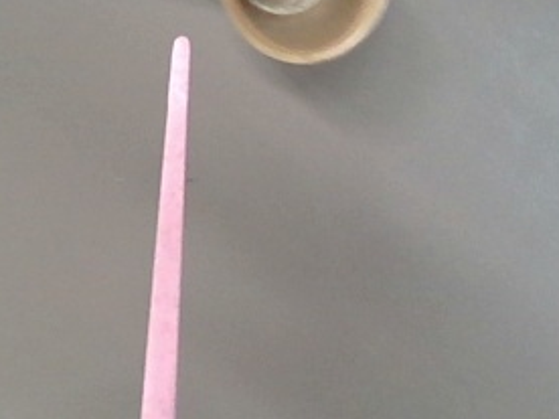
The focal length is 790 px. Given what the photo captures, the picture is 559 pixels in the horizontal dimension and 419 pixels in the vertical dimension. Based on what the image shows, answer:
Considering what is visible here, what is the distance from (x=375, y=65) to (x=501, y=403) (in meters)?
0.276

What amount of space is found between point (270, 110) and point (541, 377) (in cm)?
28.6

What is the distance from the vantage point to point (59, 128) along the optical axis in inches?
19.72

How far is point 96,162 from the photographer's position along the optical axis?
1.676 feet

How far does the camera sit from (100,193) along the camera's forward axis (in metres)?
0.518

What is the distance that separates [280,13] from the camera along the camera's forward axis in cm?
47.3

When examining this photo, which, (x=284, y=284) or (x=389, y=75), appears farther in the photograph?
(x=284, y=284)

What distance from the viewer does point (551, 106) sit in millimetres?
521

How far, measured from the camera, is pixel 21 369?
56.1 centimetres

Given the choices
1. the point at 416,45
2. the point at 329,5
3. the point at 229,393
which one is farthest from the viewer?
the point at 229,393

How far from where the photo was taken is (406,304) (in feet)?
1.848

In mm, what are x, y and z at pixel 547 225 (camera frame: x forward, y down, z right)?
(550, 11, 182)

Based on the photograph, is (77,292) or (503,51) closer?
(503,51)

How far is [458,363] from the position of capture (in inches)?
22.96

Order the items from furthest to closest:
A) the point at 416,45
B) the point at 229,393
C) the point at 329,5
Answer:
the point at 229,393, the point at 416,45, the point at 329,5

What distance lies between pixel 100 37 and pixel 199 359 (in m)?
0.238

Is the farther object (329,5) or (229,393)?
(229,393)

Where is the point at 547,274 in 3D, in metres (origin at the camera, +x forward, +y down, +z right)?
(0.563, 0.046, 0.186)

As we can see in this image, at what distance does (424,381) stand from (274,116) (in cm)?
23.1

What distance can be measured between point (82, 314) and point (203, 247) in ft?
0.333

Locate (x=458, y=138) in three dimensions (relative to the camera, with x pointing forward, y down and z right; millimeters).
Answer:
(523, -46, 115)

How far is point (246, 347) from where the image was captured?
0.567 metres

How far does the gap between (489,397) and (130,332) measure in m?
0.271
